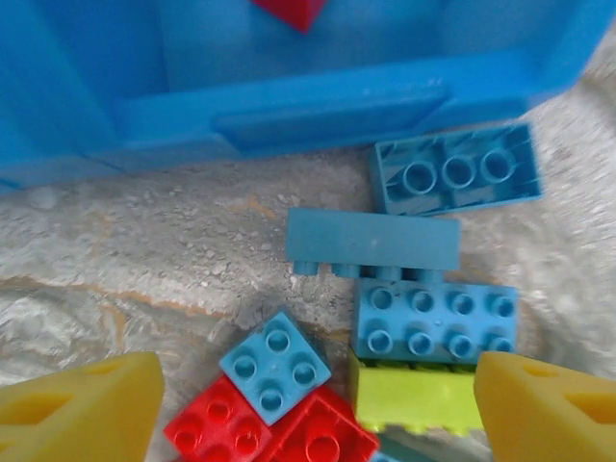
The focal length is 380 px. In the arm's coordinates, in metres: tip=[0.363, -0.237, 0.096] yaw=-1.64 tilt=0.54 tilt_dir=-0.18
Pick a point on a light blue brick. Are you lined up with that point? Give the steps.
Light blue brick: pixel (430, 321)
Going straight down, the gripper lands at: (308, 332)
Offset right in the picture ≈ 0.049 m
Offset up in the picture ≈ 0.004 m
Picture right, in the arm's axes = (cos(yaw), sin(yaw)) = (cos(-1.64), sin(-1.64)) = (-0.069, -0.998)
Picture up, in the arm's axes = (-sin(yaw), cos(yaw)) = (0.998, -0.069)
Move = offset right × picture right + offset up × picture up = 0.049 × (-0.069, -0.998) + 0.004 × (0.998, -0.069) = (0.001, -0.049) m
New position = tip + move = (0.363, -0.237) + (0.001, -0.049) = (0.364, -0.286) m
Length of the move = √(0.001² + (-0.049)²) = 0.049 m
Lined up (within 0.02 m)? 0.049 ≥ 0.02, so no
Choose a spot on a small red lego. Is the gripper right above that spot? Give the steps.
Small red lego: pixel (218, 428)
Going straight down, the gripper lands at: (308, 332)
Offset right in the picture ≈ -0.035 m
Offset up in the picture ≈ -0.035 m
Picture right, in the arm's axes = (cos(yaw), sin(yaw)) = (cos(-1.64), sin(-1.64)) = (-0.069, -0.998)
Picture up, in the arm's axes = (-sin(yaw), cos(yaw)) = (0.998, -0.069)
Move = offset right × picture right + offset up × picture up = -0.035 × (-0.069, -0.998) + (-0.035) × (0.998, -0.069) = (-0.033, 0.037) m
New position = tip + move = (0.363, -0.237) + (-0.033, 0.037) = (0.330, -0.200) m
Length of the move = √((-0.033)² + 0.037²) = 0.050 m
Lined up (within 0.02 m)? 0.050 ≥ 0.02, so no
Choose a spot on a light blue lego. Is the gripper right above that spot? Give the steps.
Light blue lego: pixel (274, 366)
Going straight down, the gripper lands at: (308, 332)
Offset right in the picture ≈ -0.013 m
Offset up in the picture ≈ -0.012 m
Picture right, in the arm's axes = (cos(yaw), sin(yaw)) = (cos(-1.64), sin(-1.64)) = (-0.069, -0.998)
Picture up, in the arm's axes = (-sin(yaw), cos(yaw)) = (0.998, -0.069)
Move = offset right × picture right + offset up × picture up = -0.013 × (-0.069, -0.998) + (-0.012) × (0.998, -0.069) = (-0.011, 0.014) m
New position = tip + move = (0.363, -0.237) + (-0.011, 0.014) = (0.352, -0.223) m
Length of the move = √((-0.011)² + 0.014²) = 0.018 m
Lined up (within 0.02 m)? 0.018 < 0.02, so yes
